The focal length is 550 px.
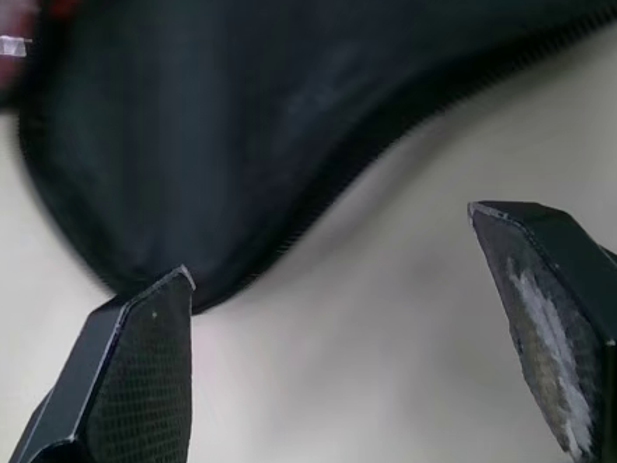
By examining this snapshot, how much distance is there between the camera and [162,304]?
0.289 ft

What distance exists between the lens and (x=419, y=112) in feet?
0.46

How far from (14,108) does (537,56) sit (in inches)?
6.69

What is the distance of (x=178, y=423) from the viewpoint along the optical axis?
85mm

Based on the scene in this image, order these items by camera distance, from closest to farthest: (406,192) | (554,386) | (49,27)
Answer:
(554,386) → (406,192) → (49,27)

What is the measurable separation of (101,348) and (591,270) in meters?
0.06

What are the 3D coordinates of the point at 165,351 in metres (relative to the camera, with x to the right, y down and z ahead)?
(-0.022, 0.019, 0.086)

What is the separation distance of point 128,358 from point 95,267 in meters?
0.10

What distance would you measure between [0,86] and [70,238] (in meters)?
0.07

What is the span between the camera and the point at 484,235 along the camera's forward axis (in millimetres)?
95

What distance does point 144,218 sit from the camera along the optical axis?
0.16 meters

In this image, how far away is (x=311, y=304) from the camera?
0.429 feet

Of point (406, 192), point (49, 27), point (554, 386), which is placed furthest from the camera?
point (49, 27)

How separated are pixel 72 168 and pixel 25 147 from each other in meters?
0.02

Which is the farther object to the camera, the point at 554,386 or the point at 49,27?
the point at 49,27

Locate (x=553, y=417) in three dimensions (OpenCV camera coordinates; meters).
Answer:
(0.034, 0.026, 0.078)

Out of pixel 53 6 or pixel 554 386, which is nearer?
pixel 554 386

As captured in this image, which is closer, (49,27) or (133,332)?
(133,332)

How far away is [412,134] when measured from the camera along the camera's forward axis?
139mm

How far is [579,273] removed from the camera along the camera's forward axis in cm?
6.9

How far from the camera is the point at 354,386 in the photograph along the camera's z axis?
0.12 m

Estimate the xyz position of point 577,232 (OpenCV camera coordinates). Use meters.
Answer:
(0.036, 0.000, 0.075)
